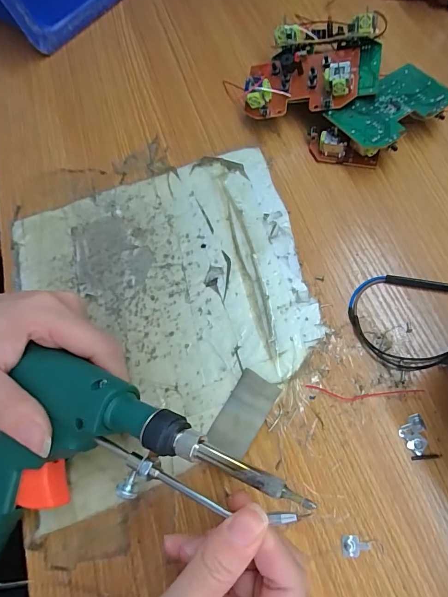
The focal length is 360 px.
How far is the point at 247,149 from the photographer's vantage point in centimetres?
30.6

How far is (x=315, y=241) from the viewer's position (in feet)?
0.839

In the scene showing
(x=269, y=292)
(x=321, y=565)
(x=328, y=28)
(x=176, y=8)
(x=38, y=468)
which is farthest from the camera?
(x=176, y=8)

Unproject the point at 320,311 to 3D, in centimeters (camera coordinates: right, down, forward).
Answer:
(6.8, 1.1, 22.9)

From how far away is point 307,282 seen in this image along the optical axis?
0.242 meters

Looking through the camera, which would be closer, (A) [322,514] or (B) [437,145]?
(A) [322,514]

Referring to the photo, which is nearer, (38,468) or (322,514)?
(322,514)

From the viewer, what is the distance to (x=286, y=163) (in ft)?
0.961

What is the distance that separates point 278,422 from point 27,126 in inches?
13.76

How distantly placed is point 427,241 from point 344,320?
83mm

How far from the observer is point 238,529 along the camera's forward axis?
138 mm

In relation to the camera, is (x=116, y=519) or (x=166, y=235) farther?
(x=166, y=235)

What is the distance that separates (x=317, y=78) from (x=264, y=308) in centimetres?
18.6

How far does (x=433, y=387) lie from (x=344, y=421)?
0.058 m

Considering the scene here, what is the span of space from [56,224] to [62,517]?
20.9 cm

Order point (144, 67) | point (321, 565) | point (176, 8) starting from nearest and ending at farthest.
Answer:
point (321, 565), point (144, 67), point (176, 8)

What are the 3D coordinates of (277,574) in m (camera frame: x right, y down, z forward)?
(0.023, 0.115, 0.137)

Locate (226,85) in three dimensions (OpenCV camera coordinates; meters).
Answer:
(0.010, -0.187, 0.343)

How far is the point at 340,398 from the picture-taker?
203 mm

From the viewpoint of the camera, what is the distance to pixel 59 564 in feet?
0.687

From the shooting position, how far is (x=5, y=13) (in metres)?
0.403

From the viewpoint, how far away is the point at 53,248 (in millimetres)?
307

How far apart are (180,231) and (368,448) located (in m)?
0.200
